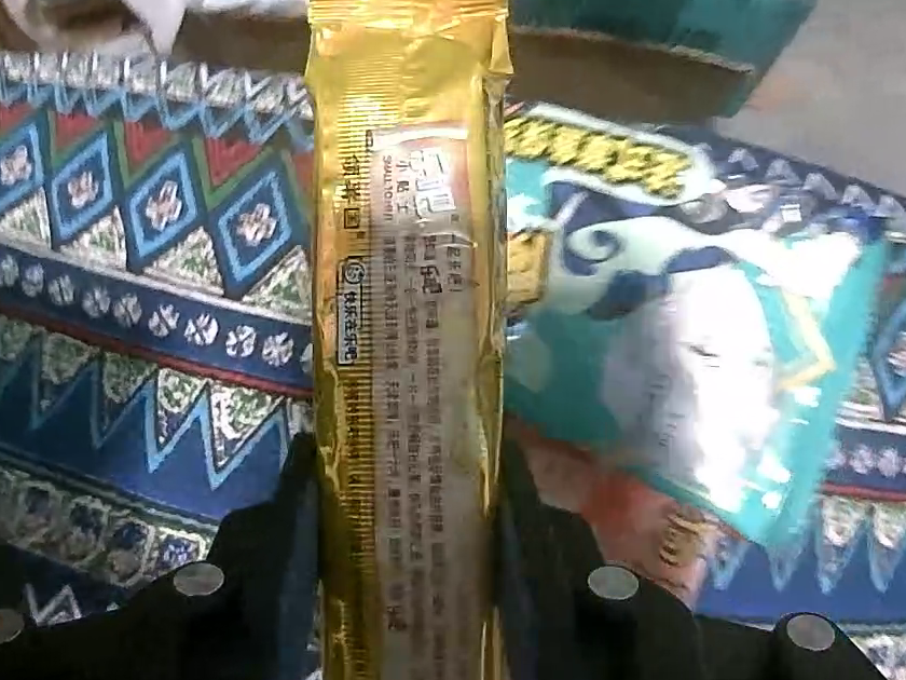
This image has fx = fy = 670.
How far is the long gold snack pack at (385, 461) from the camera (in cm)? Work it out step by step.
True size ≈ 2.8 cm
Edges: (320, 461), (497, 461)
Apparent size = 497 − 320 = 177 px
Distance = focal length × true size ÷ apparent size = 670 × 2.8 ÷ 177 = 10.6 cm
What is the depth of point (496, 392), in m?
0.10
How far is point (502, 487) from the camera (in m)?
0.10
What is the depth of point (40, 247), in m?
0.22
